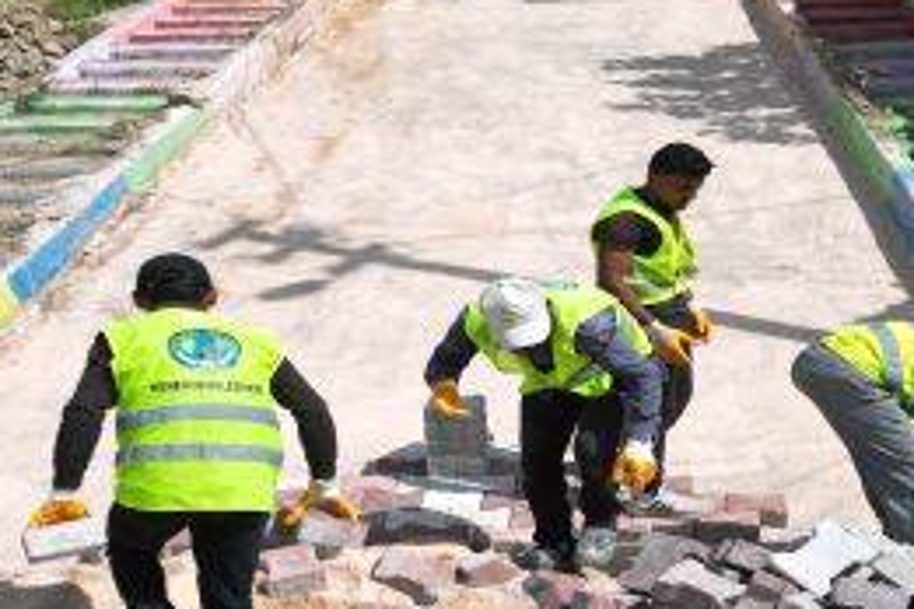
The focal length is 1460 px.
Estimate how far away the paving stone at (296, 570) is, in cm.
537.1
